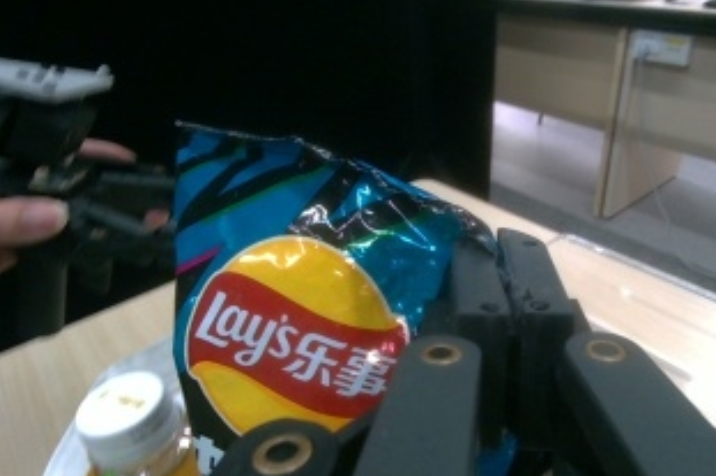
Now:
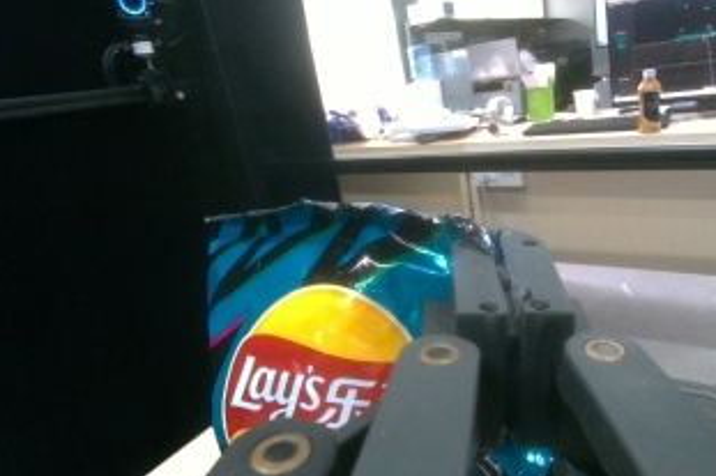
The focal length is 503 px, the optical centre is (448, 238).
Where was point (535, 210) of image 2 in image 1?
[691, 95]
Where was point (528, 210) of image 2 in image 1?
[683, 93]
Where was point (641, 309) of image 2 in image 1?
out of view
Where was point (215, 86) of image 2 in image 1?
out of view
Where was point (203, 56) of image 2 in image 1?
out of view
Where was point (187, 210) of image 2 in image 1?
[347, 25]
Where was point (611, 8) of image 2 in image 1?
out of view
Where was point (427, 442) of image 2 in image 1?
on the gripper
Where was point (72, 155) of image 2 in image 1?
out of view
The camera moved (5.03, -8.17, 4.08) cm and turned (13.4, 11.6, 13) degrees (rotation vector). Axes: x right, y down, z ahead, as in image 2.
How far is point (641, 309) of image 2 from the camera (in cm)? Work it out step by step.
Same point in image 1: out of view, so can't triangulate
Estimated depth ~ 187.1 cm
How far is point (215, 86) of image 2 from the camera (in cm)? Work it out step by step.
Same point in image 1: out of view, so can't triangulate
Estimated depth ~ 130.4 cm
